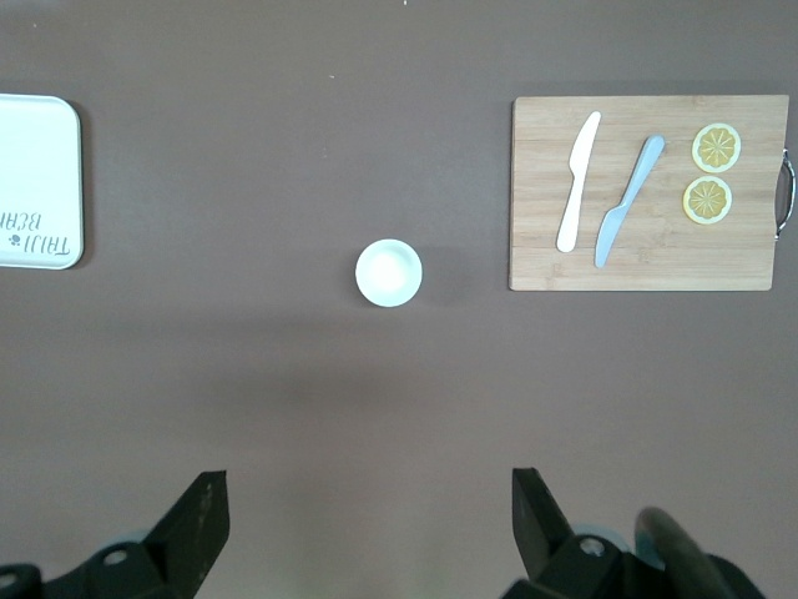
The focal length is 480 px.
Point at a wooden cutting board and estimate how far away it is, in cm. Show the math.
Position in the image: (661, 252)
Endpoints: (511, 193), (774, 193)
Span in pixels = 774 - 511 = 263 px
True span ≈ 32.7 cm
Depth = focal length * true span / span in pixels = 480 * 32.7 / 263 = 59.7 cm
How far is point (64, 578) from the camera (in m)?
0.11
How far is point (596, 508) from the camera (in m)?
0.66
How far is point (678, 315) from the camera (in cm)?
62.7
